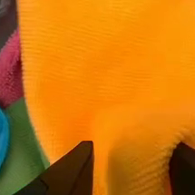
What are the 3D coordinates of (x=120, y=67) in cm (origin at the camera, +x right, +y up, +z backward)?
(1.0, 1.3, -12.7)

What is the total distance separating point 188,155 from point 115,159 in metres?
0.028

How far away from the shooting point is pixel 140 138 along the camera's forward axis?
103 mm

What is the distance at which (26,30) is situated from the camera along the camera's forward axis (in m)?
0.128

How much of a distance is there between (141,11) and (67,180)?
0.087 metres

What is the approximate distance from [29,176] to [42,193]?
9.4 cm

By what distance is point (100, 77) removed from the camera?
12.6cm

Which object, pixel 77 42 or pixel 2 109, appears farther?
pixel 2 109

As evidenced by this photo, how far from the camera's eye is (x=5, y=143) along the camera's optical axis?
0.160 meters

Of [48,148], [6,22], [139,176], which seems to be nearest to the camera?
[139,176]

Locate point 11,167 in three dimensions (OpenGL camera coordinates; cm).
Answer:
(-4.6, -3.7, -15.6)

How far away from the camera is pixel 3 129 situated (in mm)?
161

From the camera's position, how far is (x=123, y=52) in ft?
0.419

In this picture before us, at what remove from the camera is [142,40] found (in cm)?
12.8

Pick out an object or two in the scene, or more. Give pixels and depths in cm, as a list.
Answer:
- orange towel (139, 100): 12.1 cm

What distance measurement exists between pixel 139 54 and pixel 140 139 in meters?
0.042

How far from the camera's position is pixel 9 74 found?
169mm

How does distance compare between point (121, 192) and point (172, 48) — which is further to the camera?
point (172, 48)
